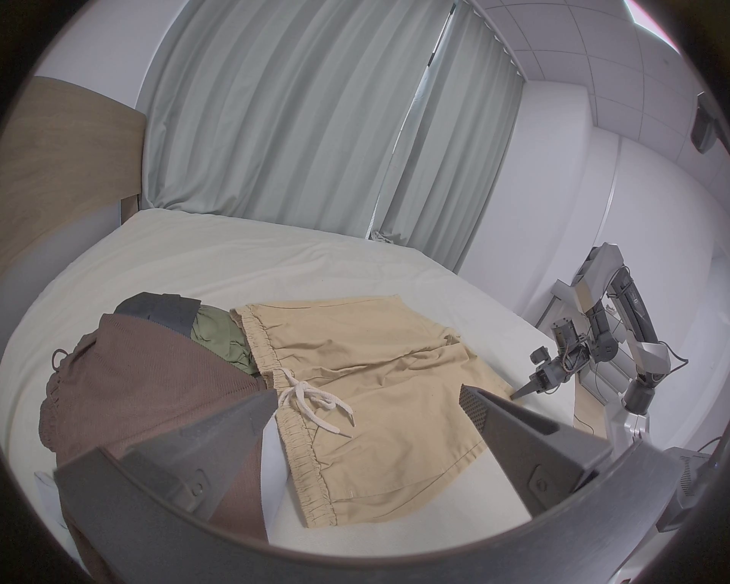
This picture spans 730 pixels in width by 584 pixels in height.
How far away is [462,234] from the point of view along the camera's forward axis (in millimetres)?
1920

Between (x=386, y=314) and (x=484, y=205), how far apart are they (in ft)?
6.915

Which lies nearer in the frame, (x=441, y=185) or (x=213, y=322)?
(x=213, y=322)

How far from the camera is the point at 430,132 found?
3.749 ft

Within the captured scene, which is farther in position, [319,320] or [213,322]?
[319,320]

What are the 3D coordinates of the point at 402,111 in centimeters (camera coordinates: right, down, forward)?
(25.2, -119.8, 100.7)

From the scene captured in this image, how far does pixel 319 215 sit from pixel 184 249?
2.861 feet

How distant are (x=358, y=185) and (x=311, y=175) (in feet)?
1.042

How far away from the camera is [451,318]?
627 mm

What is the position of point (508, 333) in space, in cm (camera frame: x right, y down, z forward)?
(59.0, 16.9, 68.7)

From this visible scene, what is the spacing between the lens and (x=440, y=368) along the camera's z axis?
381 millimetres

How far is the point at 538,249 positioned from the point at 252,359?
2452mm

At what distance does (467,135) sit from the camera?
1310mm

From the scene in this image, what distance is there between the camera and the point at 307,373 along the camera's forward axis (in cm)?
24.2

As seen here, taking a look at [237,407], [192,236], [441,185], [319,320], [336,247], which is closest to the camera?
[237,407]

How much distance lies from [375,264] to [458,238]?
4.856 ft

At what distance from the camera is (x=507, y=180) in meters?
1.659

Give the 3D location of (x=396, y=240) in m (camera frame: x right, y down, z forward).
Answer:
(0.266, -0.435, 1.602)

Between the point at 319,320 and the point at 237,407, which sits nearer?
the point at 237,407

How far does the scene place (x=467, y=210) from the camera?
1.798 metres

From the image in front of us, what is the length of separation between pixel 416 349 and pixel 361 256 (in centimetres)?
68.4

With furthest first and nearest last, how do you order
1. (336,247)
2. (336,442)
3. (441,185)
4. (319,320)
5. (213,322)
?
(441,185) > (336,247) > (319,320) > (213,322) > (336,442)

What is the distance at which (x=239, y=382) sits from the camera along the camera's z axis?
0.195m
